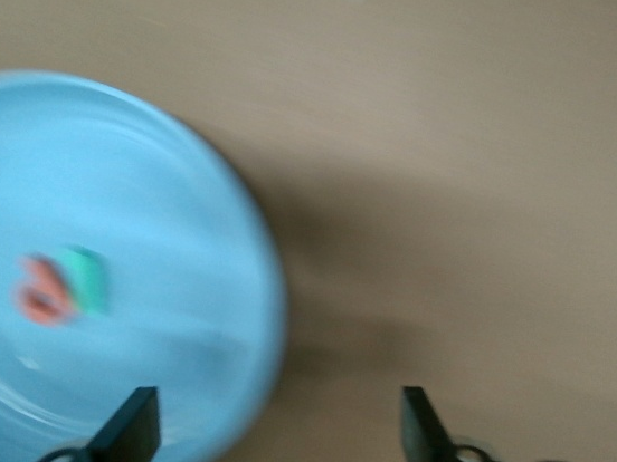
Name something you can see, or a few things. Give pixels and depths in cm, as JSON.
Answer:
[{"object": "blue plate", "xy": [150, 185], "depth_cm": 20.2}]

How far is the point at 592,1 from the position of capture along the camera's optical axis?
7.26 inches

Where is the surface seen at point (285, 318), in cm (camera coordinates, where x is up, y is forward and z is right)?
(-4.4, 21.7, -1.2)

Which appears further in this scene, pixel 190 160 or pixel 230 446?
pixel 230 446

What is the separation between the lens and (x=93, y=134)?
0.20 metres

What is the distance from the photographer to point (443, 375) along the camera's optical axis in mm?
218

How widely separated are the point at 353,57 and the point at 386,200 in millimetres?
66

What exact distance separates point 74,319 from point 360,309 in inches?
5.66

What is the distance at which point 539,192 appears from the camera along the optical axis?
0.655 ft

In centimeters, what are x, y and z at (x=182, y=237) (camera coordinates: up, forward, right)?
(-0.3, 20.6, -6.0)

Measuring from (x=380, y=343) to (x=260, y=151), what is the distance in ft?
0.37

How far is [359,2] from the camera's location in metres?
0.19

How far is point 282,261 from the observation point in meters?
0.21

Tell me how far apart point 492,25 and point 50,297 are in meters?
0.24

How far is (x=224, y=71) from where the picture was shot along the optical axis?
7.79 inches

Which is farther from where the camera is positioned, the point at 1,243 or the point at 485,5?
the point at 1,243

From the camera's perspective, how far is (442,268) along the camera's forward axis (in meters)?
0.21

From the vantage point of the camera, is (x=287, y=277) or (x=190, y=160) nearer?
(x=190, y=160)
